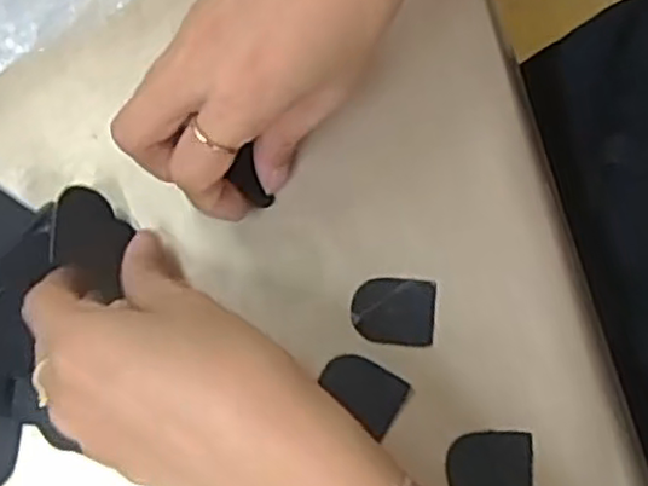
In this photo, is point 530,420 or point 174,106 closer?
point 174,106

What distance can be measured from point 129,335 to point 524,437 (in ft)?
0.547

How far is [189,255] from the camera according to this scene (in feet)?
1.152

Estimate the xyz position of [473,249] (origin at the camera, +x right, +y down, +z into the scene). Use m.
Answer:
(0.063, 0.003, 0.347)

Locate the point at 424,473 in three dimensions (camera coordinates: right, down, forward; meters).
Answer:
(0.040, 0.092, 0.336)

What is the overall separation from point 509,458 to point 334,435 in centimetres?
10.7

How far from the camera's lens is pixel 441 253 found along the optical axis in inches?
13.73

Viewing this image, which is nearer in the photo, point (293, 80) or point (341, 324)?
point (293, 80)

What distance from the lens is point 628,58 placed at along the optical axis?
19.07 inches

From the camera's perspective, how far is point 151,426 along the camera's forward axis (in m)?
0.266

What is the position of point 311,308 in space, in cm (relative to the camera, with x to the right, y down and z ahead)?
(-0.5, 2.7, 34.8)

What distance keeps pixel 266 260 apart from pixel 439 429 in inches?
3.91

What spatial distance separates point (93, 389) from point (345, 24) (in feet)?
0.494

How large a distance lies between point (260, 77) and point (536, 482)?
19.5 cm

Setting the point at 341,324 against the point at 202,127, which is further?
the point at 341,324

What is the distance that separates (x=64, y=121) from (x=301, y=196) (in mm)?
110

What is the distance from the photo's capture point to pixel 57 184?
1.178ft

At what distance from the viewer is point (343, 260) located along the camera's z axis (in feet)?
1.154

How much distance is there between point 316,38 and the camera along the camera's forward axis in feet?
0.945

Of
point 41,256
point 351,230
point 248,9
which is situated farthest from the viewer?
point 351,230

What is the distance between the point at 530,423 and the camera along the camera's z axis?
34.0cm

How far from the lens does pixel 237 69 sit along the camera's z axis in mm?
284

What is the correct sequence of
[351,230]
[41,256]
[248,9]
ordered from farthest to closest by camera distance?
[351,230]
[41,256]
[248,9]
